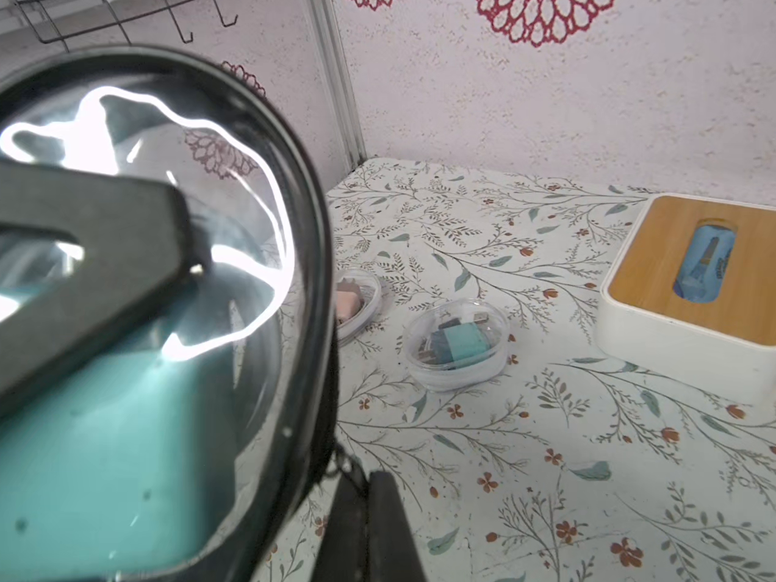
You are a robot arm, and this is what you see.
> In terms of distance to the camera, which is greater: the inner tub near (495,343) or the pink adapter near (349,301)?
The pink adapter.
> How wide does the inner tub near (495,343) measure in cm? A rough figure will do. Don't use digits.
Eleven centimetres.
